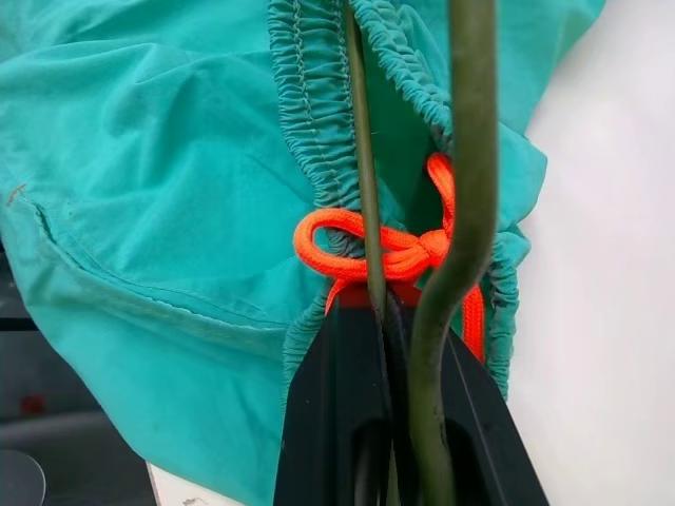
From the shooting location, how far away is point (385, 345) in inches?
3.06

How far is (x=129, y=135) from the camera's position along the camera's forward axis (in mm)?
166

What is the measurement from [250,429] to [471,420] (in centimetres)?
9.7

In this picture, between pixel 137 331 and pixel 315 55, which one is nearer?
pixel 315 55

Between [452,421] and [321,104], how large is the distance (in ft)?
0.259

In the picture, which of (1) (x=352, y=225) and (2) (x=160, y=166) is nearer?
(1) (x=352, y=225)

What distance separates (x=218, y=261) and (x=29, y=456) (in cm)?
23.9

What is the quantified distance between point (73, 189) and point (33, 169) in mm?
26

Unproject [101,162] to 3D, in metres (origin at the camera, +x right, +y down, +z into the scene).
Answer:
(-0.091, -0.035, 0.163)

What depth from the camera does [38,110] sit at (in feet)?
0.591

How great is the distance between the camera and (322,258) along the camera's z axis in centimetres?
9.3

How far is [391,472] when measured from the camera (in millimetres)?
67

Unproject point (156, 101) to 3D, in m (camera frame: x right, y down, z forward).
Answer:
(-0.070, -0.060, 0.164)

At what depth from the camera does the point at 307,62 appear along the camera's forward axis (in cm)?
10.6

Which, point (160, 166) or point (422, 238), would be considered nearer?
point (422, 238)

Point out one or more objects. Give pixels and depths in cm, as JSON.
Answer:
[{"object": "orange-red drawstring", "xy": [407, 254], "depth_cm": 9.3}]

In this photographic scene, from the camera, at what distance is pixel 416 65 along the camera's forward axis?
0.095 meters

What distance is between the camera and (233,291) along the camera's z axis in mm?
138
